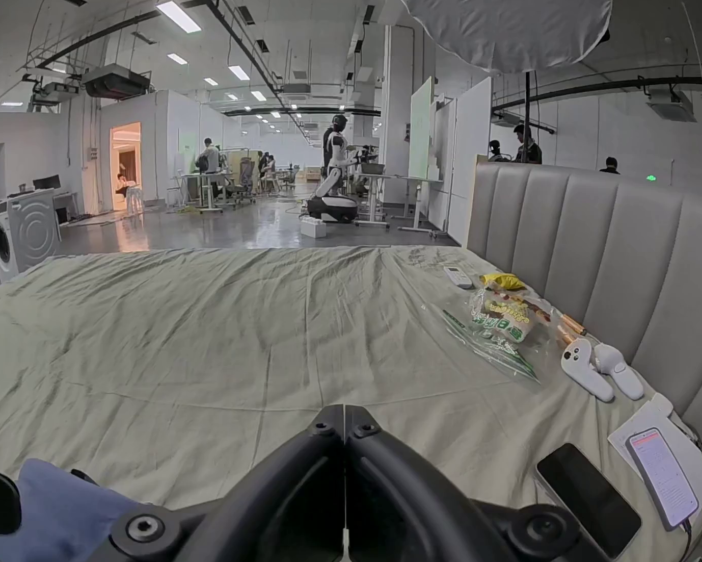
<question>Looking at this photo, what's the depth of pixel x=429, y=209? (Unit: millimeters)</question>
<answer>4243mm.</answer>
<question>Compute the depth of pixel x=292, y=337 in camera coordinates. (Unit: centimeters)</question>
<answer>49.4cm.</answer>
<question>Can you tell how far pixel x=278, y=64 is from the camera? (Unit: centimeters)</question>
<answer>612.4cm.</answer>
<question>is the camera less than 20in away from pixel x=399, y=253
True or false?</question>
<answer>False.</answer>
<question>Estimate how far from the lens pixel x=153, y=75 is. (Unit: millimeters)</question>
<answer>4931mm.</answer>
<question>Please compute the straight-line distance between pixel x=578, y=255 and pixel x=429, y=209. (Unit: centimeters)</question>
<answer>390.4cm.</answer>
